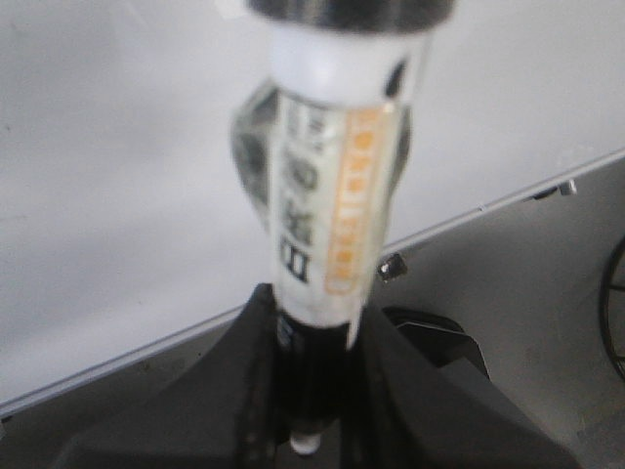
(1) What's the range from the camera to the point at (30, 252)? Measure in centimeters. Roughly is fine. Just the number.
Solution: 18
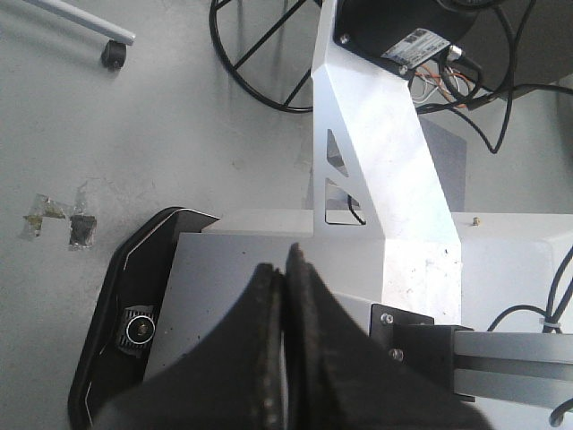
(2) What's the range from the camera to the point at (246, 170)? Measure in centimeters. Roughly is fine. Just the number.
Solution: 126
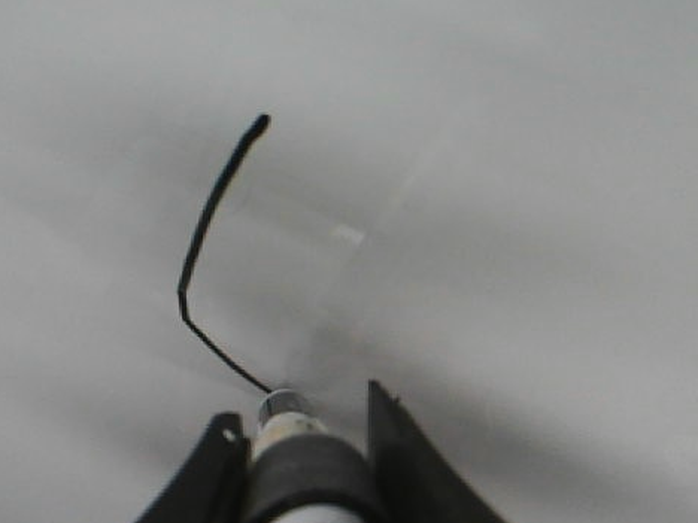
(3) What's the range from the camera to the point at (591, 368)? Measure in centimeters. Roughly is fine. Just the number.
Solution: 20
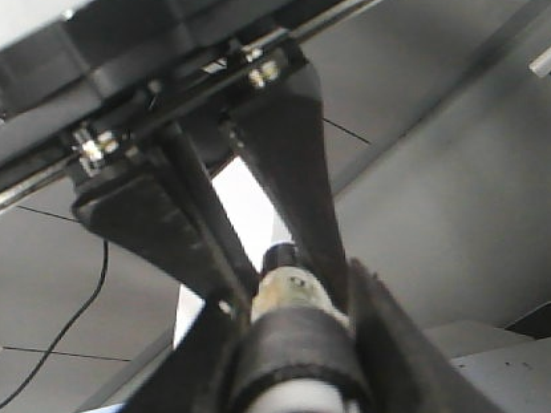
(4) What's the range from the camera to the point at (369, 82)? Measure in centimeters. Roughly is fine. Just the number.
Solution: 112
